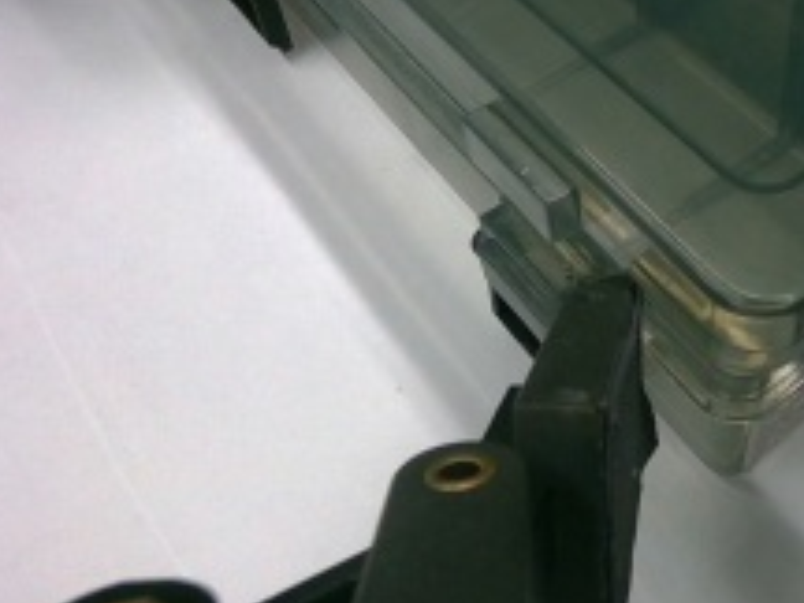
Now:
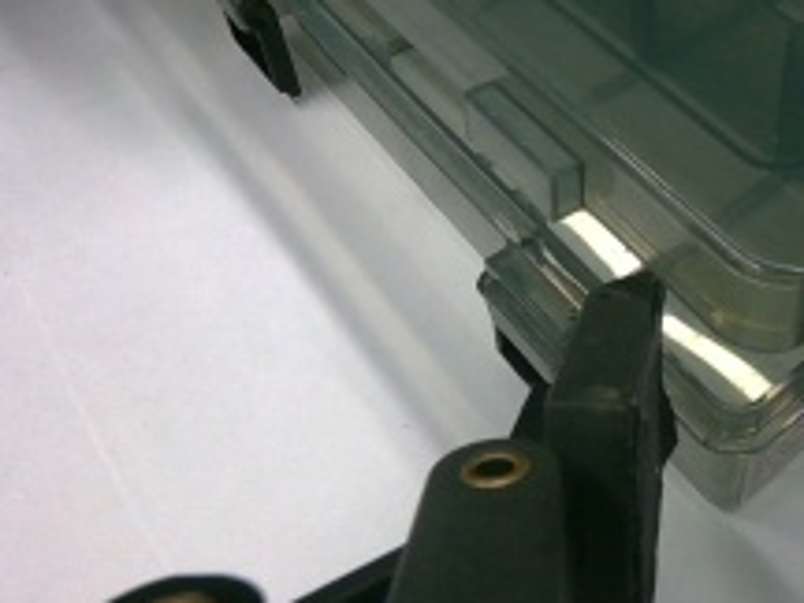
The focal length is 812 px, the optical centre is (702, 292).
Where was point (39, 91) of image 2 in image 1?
[22, 42]
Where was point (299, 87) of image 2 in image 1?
[291, 41]
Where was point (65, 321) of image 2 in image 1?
[50, 279]
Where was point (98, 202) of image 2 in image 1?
[84, 158]
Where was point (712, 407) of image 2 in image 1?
[713, 369]
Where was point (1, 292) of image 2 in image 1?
out of view
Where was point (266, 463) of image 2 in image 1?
[256, 425]
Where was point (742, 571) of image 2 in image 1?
[743, 540]
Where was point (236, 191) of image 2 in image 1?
[226, 147]
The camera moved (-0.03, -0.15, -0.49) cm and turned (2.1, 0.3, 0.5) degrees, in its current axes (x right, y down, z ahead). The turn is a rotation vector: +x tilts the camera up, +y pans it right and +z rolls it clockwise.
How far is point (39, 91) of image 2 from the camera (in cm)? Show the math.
Match in image 1: (22, 42)
Lens distortion: small
Without the rotation = (22, 42) rotated by (-2.1, -0.3, -0.5) degrees = (20, 79)
Parallax in x = 20 - 39 = -19 px
Pixels from centre = 20 - 702 = -682 px
Depth = (focal length × move right - pixels from centre × move ahead) / parallax = (812 × (-0.03) - (-682) × (-0.49)) / (-19) = (-24.36 - 334.18) / (-19) = -358.54 / (-19) = 18.9 cm
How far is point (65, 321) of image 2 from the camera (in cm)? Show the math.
Match in image 1: (50, 279)
Lens distortion: small
Without the rotation = (50, 279) rotated by (-2.1, -0.3, -0.5) degrees = (43, 315)
Parallax in x = 43 - 65 = -22 px
Pixels from centre = 43 - 702 = -659 px
Depth = (focal length × move right - pixels from centre × move ahead) / parallax = (812 × (-0.03) - (-659) × (-0.49)) / (-22) = (-24.36 - 322.91) / (-22) = -347.27 / (-22) = 15.8 cm
